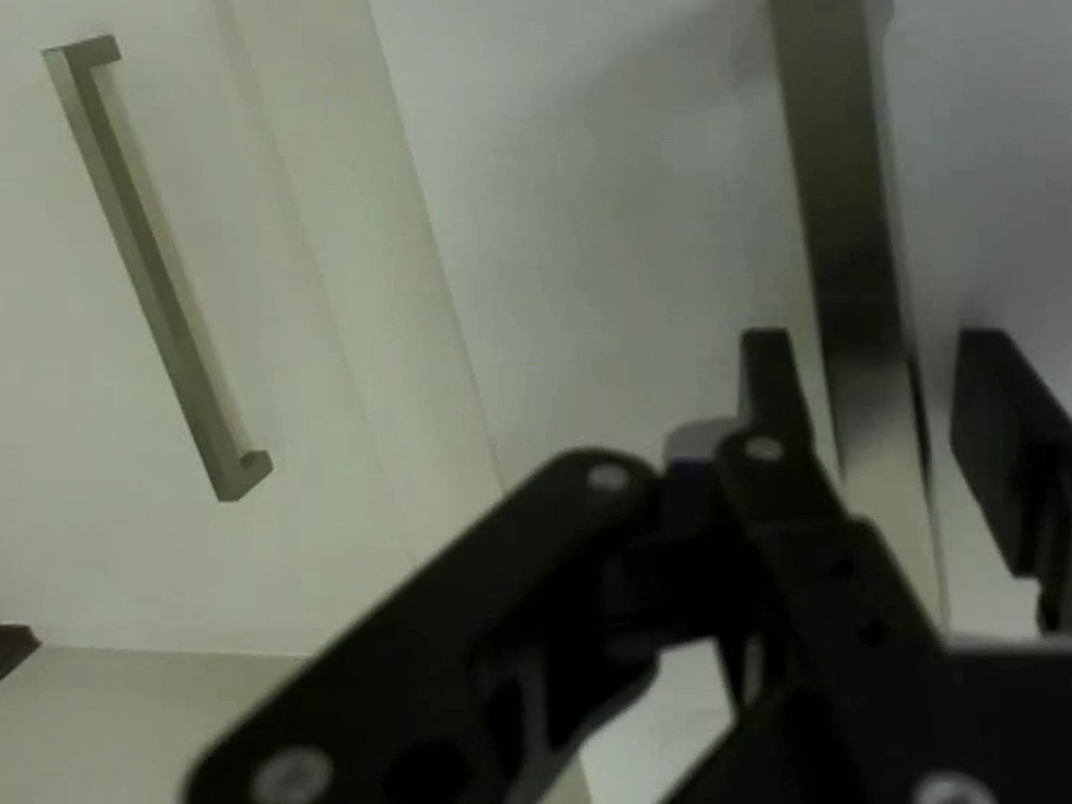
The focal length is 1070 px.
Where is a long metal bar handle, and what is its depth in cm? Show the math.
Pixel: (237, 467)
Edge pixels: (77, 42), (249, 490)
Span in the image = sqrt((249 - 77)^2 + (490 - 42)^2) = 480 px
True span: about 23.9 cm
Depth = focal length * true span / span in the image = 1070 * 23.9 / 480 = 53.3 cm
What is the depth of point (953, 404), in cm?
17.6
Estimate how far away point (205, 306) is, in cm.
55.9
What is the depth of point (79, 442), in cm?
63.3
